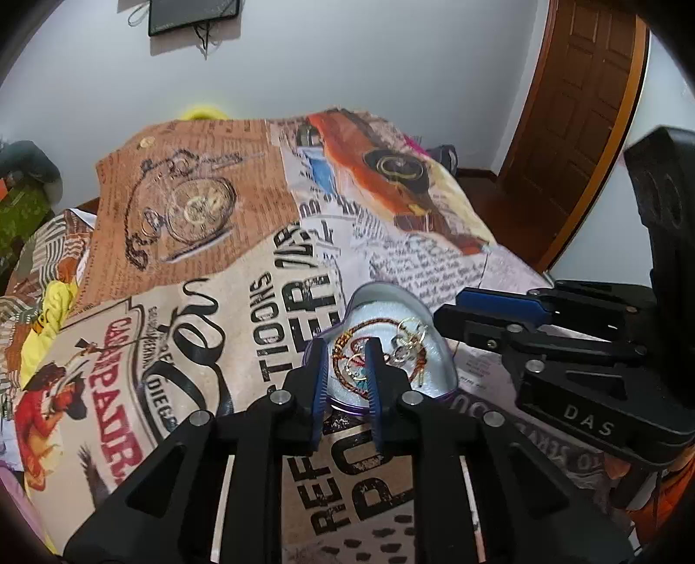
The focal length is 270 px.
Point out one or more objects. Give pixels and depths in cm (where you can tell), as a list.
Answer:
- heart-shaped tin (439, 369): 16.6 cm
- brown wooden door (578, 109)

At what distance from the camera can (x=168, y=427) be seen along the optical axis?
0.481 feet

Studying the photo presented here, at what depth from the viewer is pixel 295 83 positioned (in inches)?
39.65

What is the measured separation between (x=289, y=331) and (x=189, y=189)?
1.185 feet

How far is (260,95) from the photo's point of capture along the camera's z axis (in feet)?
3.253

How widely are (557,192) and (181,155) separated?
2.028 metres

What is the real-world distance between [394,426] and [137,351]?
0.236m

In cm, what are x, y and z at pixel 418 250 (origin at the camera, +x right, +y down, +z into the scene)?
(7.5, -3.1, 27.9)

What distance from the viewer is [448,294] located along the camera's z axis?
0.802 feet

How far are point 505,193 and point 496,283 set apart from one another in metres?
2.042

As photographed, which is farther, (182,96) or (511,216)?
(511,216)

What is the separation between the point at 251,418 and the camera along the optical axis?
0.070 meters

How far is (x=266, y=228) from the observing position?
37.0 cm

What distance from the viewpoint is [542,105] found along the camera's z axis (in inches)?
46.71

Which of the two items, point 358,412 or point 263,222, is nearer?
point 358,412

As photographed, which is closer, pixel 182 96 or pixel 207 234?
pixel 207 234

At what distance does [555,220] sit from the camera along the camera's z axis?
55.99 inches

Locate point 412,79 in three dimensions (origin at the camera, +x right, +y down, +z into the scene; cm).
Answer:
(35.4, -111.2, 114.5)
